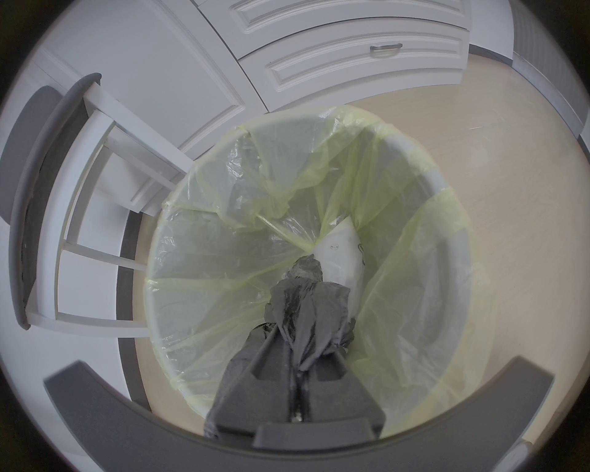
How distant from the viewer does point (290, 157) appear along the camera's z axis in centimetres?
12.3

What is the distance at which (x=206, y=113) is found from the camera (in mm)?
357

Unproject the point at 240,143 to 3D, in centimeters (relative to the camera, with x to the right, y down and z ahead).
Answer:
(-4.8, -8.1, 12.3)

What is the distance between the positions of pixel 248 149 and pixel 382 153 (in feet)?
0.346

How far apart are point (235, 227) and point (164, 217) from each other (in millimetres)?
75

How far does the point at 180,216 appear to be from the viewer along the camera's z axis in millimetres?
139

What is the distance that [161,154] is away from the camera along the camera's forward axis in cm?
18.7

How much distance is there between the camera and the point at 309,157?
0.119 metres

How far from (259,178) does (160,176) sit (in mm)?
565

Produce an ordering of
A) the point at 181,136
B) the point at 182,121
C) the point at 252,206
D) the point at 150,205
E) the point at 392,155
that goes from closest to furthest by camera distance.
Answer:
the point at 392,155, the point at 252,206, the point at 182,121, the point at 181,136, the point at 150,205

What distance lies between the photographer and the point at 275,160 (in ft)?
0.418

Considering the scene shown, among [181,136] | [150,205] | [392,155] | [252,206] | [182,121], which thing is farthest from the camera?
[150,205]

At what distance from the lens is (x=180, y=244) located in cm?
14.2

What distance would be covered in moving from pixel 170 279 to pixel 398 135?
21.3 cm

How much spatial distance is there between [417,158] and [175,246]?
20.3 centimetres

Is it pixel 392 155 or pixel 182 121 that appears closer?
pixel 392 155

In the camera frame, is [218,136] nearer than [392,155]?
No

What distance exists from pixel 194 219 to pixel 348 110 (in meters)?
0.165

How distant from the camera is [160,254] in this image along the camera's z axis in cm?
12.5

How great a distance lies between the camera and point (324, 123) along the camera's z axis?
97 mm

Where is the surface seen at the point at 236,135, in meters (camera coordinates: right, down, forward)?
(-0.051, -0.089, 0.121)

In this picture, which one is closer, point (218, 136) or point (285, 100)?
point (285, 100)

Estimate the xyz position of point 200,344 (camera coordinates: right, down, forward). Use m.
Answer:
(-0.089, 0.101, 0.118)
